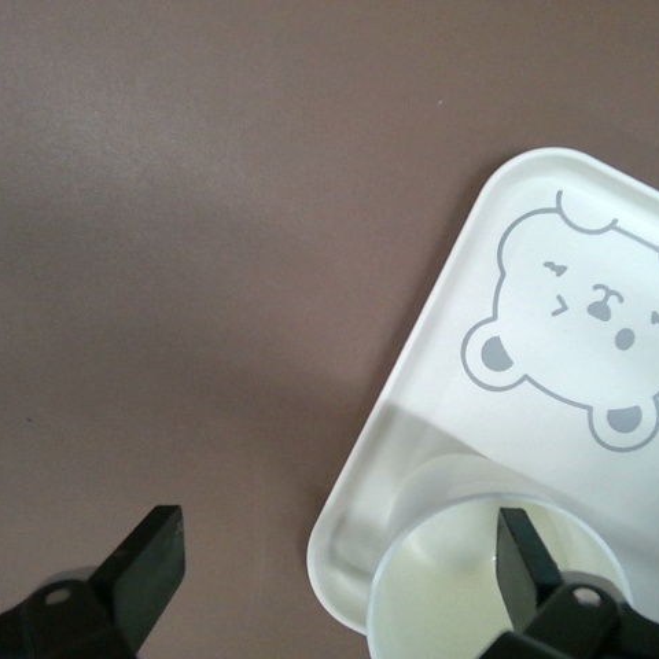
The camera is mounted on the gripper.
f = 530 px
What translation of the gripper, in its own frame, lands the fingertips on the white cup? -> Right by 3.1 centimeters; down by 5.1 centimeters; forward by 3.3 centimeters
